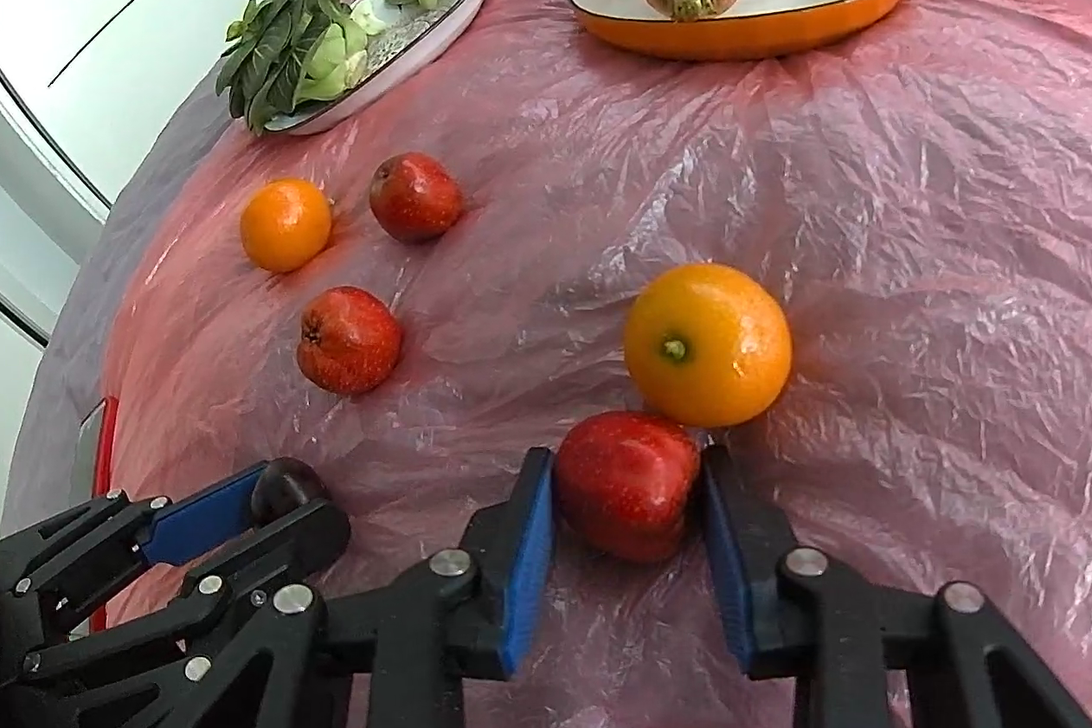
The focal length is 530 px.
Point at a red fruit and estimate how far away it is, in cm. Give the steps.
Position in the image: (625, 471)
Edge pixels: (553, 468), (687, 498)
Size in the image = √((687 − 553)² + (498 − 468)²) = 137 px
Physical size ≈ 2.8 cm
Depth = focal length × physical size ÷ size in the image = 530 × 2.8 ÷ 137 = 10.8 cm
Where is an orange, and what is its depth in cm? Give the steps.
Position in the image: (707, 338)
Edge pixels: (624, 346), (791, 346)
Size in the image = 791 − 624 = 167 px
Physical size ≈ 3.4 cm
Depth = focal length × physical size ÷ size in the image = 530 × 3.4 ÷ 167 = 10.8 cm
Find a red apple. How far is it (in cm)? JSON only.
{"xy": [414, 197], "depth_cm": 16.2}
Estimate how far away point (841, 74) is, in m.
0.157
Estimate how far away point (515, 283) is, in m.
0.149
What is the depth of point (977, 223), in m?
0.112
